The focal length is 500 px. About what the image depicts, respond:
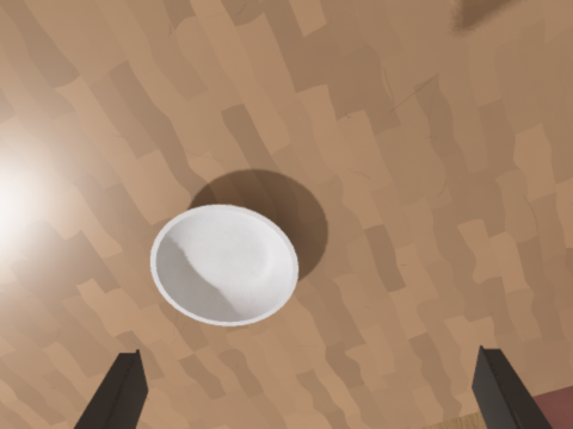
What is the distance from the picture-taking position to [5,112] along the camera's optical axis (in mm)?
258

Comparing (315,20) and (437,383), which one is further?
(437,383)

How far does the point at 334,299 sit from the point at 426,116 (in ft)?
0.417

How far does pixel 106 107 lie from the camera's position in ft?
0.838

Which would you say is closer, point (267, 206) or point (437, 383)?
point (267, 206)

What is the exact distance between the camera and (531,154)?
10.36 inches

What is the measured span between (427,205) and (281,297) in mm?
99

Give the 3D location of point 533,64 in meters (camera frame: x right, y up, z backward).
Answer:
(0.121, 0.073, -0.240)

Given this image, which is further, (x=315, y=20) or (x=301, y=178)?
(x=301, y=178)

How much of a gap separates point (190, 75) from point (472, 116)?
144 mm

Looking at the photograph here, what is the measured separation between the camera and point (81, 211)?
0.286 metres

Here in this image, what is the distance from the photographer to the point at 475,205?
0.915 ft

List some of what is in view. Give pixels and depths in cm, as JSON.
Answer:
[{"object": "bowl", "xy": [223, 265], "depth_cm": 29.7}]

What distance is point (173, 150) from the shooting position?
0.266 m

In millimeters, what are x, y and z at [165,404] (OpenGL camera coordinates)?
(-88, -138, -363)

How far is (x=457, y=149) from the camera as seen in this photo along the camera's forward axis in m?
0.263

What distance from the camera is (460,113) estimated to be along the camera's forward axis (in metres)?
0.253

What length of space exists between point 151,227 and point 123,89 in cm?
8.0
